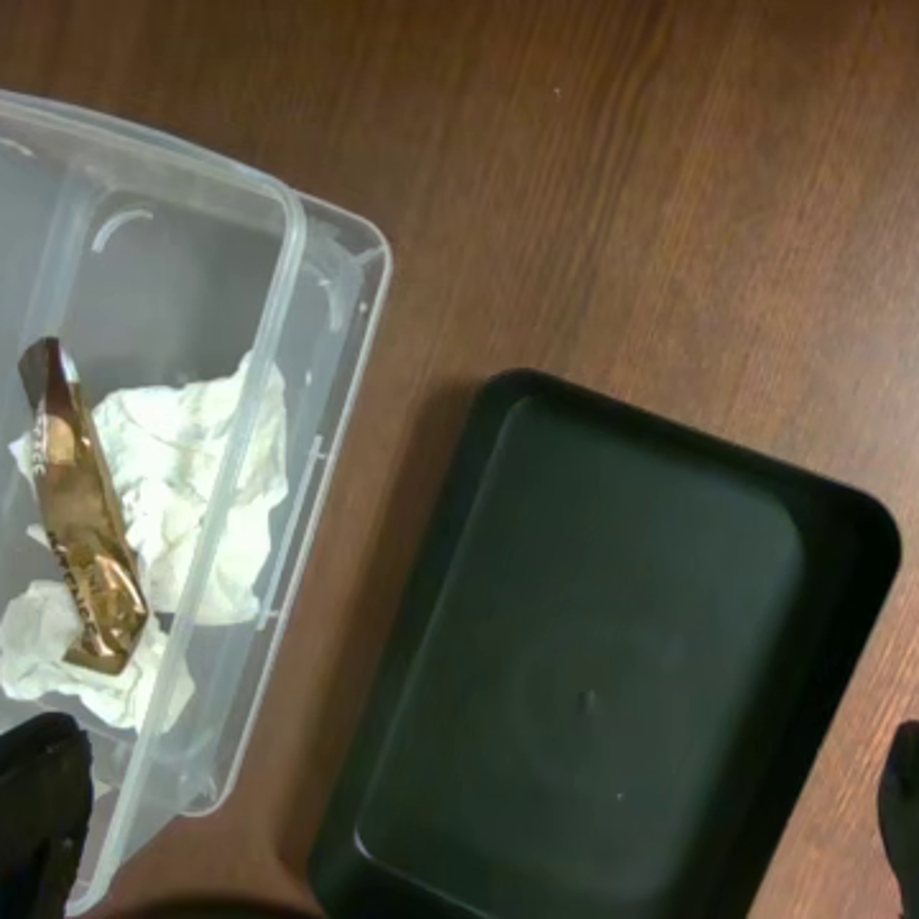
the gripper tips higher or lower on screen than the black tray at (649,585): Lower.
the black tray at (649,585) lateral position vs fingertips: Right 0.077 meters.
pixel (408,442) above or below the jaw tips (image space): Above.
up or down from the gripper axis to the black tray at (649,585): Down.
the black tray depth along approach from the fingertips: 0.253 meters.
